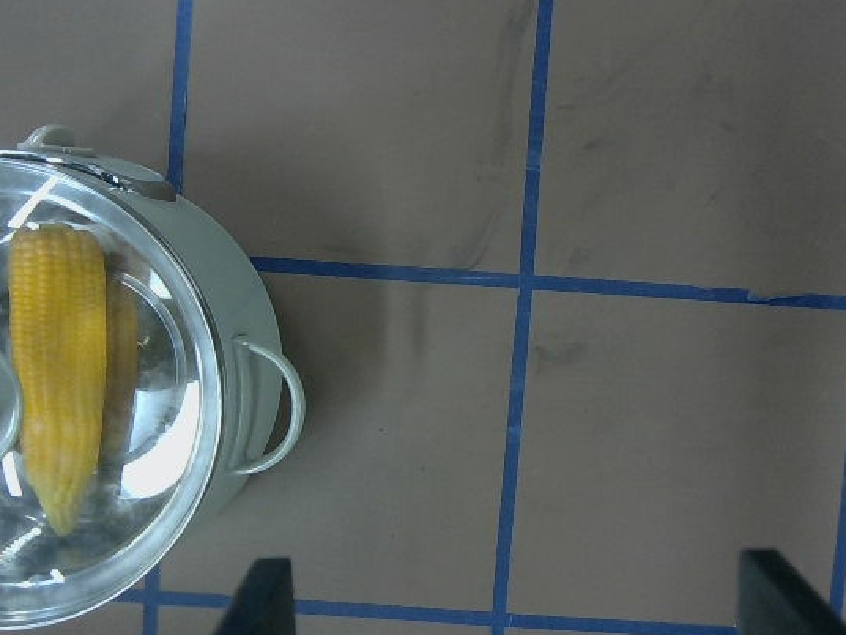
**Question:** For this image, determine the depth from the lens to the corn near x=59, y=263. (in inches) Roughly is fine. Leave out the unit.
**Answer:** 16

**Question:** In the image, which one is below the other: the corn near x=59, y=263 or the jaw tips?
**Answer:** the jaw tips

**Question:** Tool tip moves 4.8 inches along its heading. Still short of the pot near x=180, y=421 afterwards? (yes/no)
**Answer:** yes

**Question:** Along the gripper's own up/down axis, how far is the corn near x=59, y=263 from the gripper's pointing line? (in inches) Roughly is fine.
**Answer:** up by 2

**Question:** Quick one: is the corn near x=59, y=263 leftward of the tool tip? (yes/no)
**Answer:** yes

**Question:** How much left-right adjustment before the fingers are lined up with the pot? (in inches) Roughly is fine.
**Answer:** left by 6

